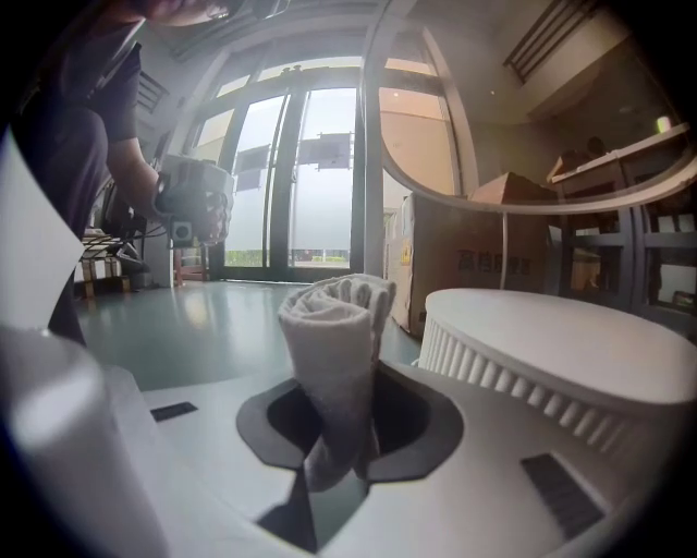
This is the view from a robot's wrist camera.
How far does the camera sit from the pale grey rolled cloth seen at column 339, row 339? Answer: approximately 0.07 m
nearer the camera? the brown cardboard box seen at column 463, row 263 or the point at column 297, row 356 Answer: the point at column 297, row 356
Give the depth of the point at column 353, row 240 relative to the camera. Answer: approximately 1.48 m
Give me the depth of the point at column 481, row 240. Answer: approximately 0.48 m
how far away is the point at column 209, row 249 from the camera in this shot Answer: approximately 1.53 m
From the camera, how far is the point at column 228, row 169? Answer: approximately 1.44 m
